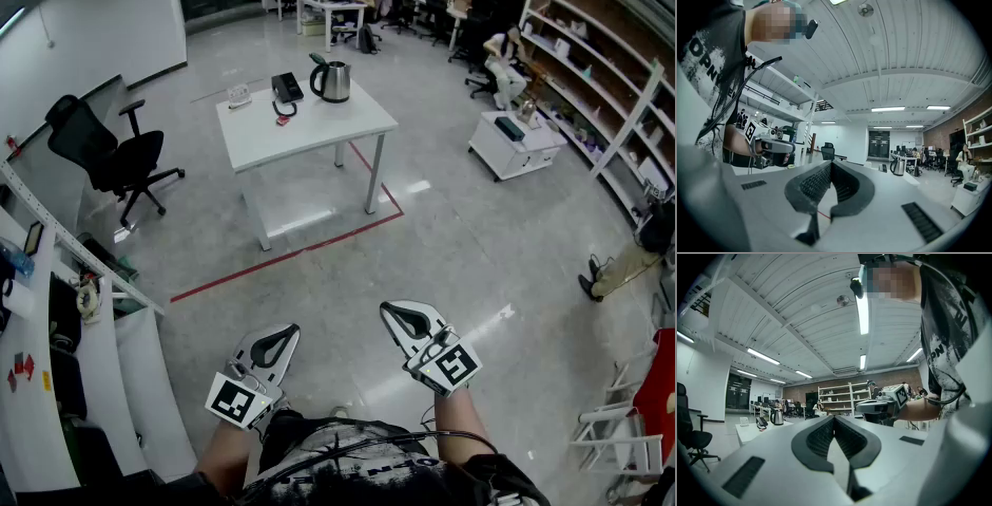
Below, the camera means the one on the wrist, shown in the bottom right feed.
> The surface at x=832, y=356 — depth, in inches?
120.4
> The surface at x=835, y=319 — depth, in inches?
58.6
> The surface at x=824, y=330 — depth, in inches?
71.4
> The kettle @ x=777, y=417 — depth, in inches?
34.8
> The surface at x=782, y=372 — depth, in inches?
159.1
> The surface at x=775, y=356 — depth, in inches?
99.4
